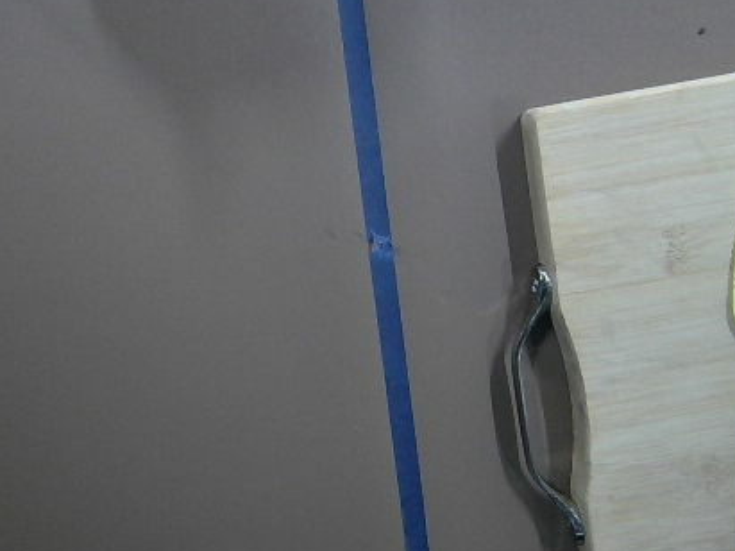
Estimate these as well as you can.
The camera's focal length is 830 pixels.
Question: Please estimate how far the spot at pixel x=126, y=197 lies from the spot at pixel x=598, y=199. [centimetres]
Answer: ~18.2 cm

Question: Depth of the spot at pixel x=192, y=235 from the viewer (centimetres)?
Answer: ~32.3 cm

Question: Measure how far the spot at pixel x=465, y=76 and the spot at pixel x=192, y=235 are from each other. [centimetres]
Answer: ~12.4 cm

